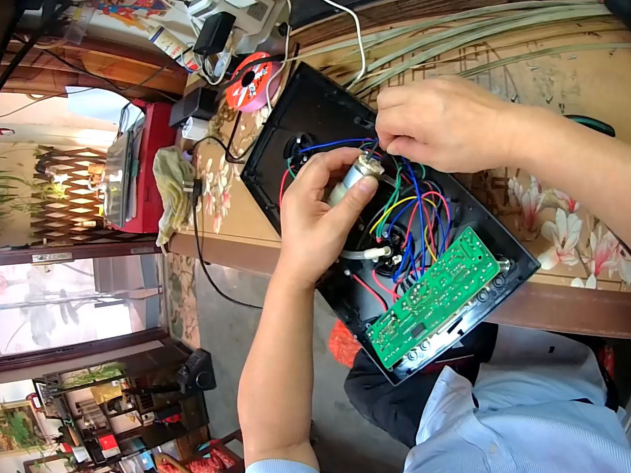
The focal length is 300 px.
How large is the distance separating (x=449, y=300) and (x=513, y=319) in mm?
91

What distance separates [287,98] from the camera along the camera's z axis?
0.380 meters

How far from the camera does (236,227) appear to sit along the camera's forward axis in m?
0.492

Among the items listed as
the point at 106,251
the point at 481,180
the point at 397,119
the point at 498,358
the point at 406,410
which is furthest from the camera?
the point at 106,251

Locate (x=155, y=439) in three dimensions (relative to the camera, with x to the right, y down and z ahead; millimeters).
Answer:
(-1381, 1600, 1792)

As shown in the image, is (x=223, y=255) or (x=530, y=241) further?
(x=223, y=255)

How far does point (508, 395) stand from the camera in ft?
0.961

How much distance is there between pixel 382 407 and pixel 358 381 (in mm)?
95

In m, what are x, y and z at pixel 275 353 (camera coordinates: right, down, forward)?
(-0.042, 0.114, 0.283)

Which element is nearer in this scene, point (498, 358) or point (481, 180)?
point (481, 180)

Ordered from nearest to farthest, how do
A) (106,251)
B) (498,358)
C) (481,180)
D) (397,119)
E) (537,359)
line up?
(397,119) < (481,180) < (537,359) < (498,358) < (106,251)

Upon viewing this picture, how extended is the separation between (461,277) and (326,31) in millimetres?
362

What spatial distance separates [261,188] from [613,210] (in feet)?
1.373

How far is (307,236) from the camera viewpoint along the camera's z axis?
26.9 centimetres

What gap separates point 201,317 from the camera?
194.6cm

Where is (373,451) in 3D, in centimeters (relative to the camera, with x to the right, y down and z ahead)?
(22.8, 97.8, 110.0)

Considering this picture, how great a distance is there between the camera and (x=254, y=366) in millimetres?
293

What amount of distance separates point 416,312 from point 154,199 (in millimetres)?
604

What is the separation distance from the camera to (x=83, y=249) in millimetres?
1569

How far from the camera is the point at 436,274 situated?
0.792 feet

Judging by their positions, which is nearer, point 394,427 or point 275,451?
point 275,451

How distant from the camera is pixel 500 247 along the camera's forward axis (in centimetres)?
22.4

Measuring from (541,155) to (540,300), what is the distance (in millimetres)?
151
